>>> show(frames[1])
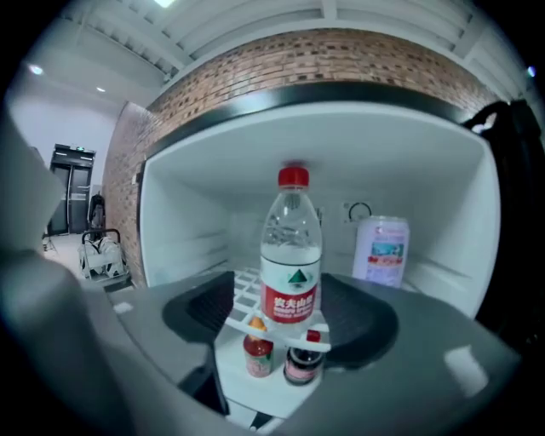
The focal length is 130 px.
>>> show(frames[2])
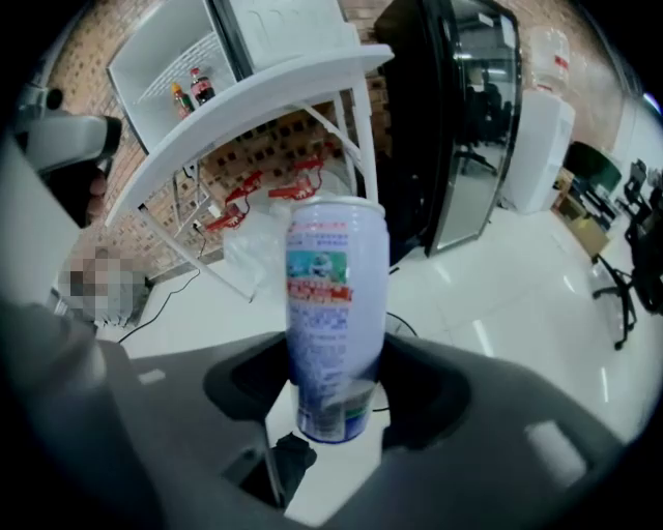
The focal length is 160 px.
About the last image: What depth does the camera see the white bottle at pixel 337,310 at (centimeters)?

5.9cm

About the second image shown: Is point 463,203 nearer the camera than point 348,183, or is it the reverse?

point 463,203

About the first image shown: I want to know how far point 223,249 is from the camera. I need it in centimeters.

29.2cm

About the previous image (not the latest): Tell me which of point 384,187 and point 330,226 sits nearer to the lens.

point 384,187

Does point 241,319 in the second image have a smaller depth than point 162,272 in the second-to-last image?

no

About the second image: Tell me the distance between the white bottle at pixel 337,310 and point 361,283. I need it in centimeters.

1.4cm

